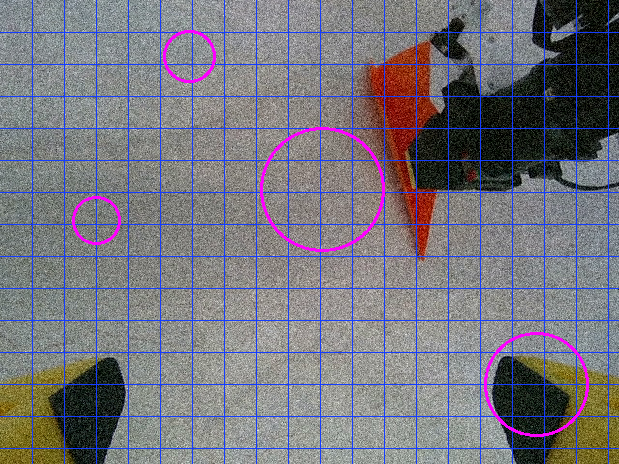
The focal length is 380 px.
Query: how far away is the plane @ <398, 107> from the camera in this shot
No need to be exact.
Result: Looks like 353 mm.
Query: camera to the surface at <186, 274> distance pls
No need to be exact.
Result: Estimated at 247 mm.
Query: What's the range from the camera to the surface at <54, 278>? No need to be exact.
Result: I'd say 213 mm.
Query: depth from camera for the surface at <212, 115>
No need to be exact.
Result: The depth is 289 mm.
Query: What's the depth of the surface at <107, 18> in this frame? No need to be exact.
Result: Estimated at 274 mm.
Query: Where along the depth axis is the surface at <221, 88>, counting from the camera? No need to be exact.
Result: Maybe 300 mm.
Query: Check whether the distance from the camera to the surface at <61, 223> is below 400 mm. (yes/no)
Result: yes
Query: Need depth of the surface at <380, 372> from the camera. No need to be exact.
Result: It's 289 mm away.
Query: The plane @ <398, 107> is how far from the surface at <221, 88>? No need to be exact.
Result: ~163 mm
